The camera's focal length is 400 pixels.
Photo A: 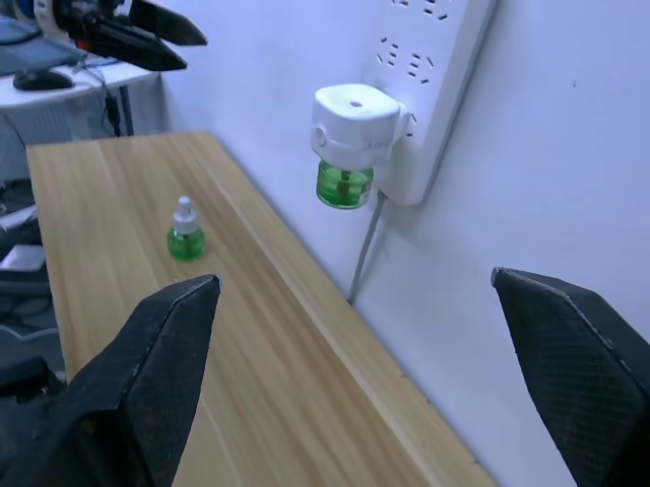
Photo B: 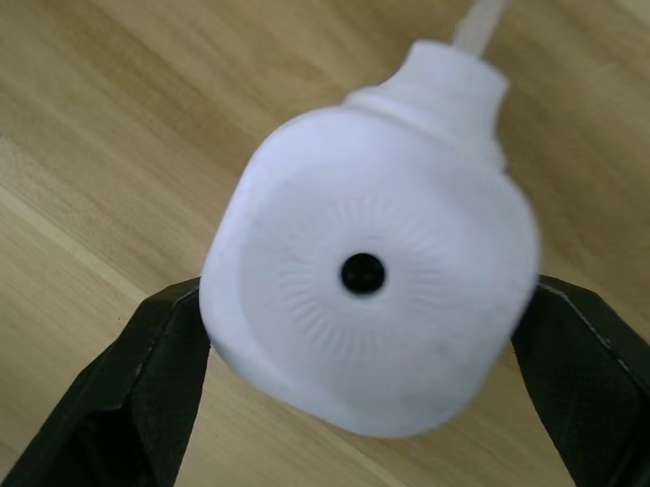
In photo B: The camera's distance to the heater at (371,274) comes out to 0.07 m.
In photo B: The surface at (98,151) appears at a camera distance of 0.11 m.
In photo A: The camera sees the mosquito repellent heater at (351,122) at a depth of 0.27 m.
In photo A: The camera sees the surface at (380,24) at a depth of 0.29 m.
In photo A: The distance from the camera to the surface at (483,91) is 0.27 m.
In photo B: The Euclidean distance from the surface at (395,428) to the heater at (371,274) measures 0.03 m.
